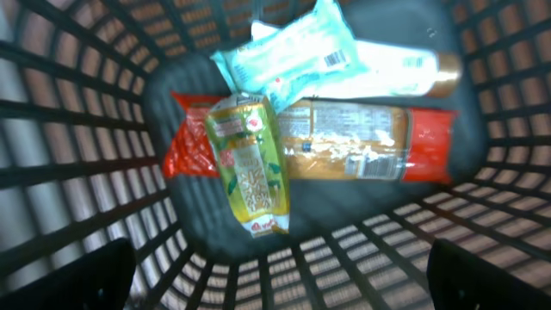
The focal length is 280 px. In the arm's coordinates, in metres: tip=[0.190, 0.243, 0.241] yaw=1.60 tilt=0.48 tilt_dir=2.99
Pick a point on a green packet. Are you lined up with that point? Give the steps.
Green packet: pixel (242, 126)
Going straight down, the gripper lands at: (258, 195)
Offset right in the image ~ -0.015 m
Offset up in the image ~ 0.060 m
Image right, in the arm's axes = (cos(yaw), sin(yaw)) = (cos(1.60), sin(1.60)) = (-0.029, 1.000)
Image up, in the arm's axes = (-sin(yaw), cos(yaw)) = (-1.000, -0.029)
Move = offset right * image right + offset up * image up = -0.015 * (-0.029, 1.000) + 0.060 * (-1.000, -0.029) = (-0.060, -0.017) m
Goal = tip + move = (0.190, 0.243) + (-0.060, -0.017) = (0.130, 0.226) m
Length of the move = sqrt((-0.060)**2 + (-0.017)**2) = 0.062 m
Lined up (within 0.02 m)? 0.062 >= 0.02, so no
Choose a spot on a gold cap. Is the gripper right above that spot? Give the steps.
Gold cap: pixel (450, 70)
Going straight down, the gripper lands at: (258, 195)
Offset right in the image ~ 0.192 m
Offset up in the image ~ 0.125 m
Image right, in the arm's axes = (cos(yaw), sin(yaw)) = (cos(1.60), sin(1.60)) = (-0.029, 1.000)
Image up, in the arm's axes = (-sin(yaw), cos(yaw)) = (-1.000, -0.029)
Move = offset right * image right + offset up * image up = 0.192 * (-0.029, 1.000) + 0.125 * (-1.000, -0.029) = (-0.131, 0.188) m
Goal = tip + move = (0.190, 0.243) + (-0.131, 0.188) = (0.059, 0.431) m
Length of the move = sqrt((-0.131)**2 + 0.188**2) = 0.229 m
Lined up (within 0.02 m)? 0.229 >= 0.02, so no
